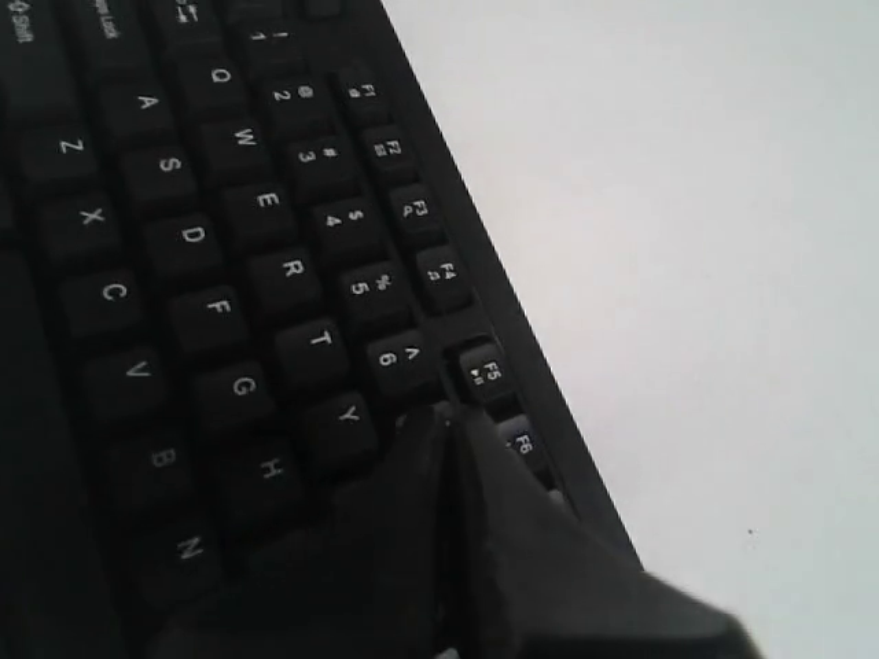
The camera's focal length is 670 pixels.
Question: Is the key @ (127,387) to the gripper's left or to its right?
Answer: left

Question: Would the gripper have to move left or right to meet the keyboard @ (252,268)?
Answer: left

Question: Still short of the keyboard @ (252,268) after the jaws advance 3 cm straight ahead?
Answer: yes

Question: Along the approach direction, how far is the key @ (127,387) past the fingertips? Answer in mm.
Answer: 24 mm

